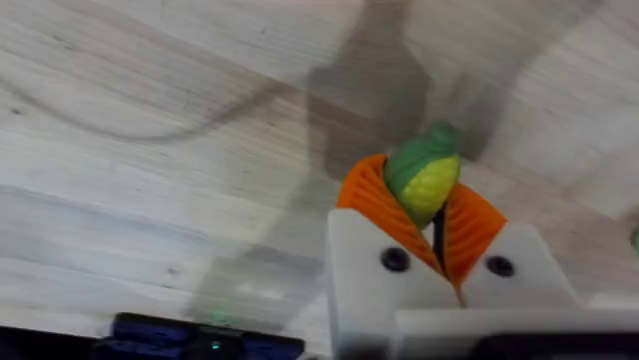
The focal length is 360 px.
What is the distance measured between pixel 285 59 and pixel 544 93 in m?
0.145

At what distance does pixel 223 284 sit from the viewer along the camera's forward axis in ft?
0.985

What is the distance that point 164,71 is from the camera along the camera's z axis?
0.617 ft

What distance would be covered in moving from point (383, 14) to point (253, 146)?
0.334 ft

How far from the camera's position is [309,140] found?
218 millimetres

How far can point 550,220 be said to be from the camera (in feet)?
0.874

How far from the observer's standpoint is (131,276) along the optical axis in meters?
0.289

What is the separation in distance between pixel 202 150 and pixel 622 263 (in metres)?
0.343

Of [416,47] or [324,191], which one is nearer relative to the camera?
[416,47]

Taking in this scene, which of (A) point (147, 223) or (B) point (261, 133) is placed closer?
(B) point (261, 133)

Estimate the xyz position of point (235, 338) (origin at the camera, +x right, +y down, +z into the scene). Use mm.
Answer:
(-77, 146, 344)

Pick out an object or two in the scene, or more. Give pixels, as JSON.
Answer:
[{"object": "yellow-green vegetable", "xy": [425, 175]}]

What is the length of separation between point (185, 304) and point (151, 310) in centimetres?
3.2

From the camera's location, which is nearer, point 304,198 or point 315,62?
point 315,62

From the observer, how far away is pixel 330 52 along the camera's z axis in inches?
7.27

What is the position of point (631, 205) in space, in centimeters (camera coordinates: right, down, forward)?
(22.5, 1.5, 25.9)

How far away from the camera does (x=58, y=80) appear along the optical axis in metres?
0.189

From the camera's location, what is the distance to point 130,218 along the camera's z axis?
0.824 ft
